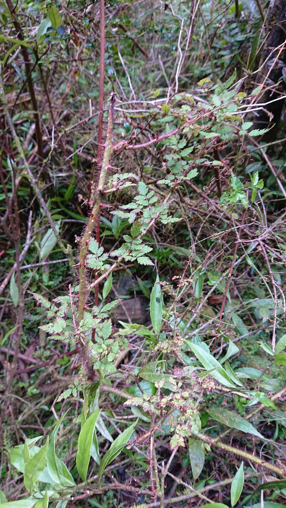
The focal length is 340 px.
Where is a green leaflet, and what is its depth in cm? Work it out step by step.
Pixel: (86, 445)
Edge pixels: (81, 479), (92, 413)
Size in the image = √((92 - 81)² + (479 - 413)²) = 67 px
True size ≈ 10.8 cm
Distance = focal length · true size / size in the image = 340 · 10.8 / 67 = 54.8 cm
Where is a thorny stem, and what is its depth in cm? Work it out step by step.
Pixel: (91, 227)
Edge pixels: (89, 378), (114, 93)
Size in the image = √((114 - 89)² + (378 - 93)²) = 286 px
True size ≈ 42.2 cm
Distance = focal length · true size / size in the image = 340 · 42.2 / 286 = 50.2 cm
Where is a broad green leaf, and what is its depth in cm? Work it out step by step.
Pixel: (56, 463)
Edge pixels: (61, 484), (63, 414)
Size in the image = √((63 - 61)² + (484 - 414)²) = 70 px
True size ≈ 11.7 cm
Distance = focal length · true size / size in the image = 340 · 11.7 / 70 = 56.8 cm
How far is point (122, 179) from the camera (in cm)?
49.9
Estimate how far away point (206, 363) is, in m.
0.647
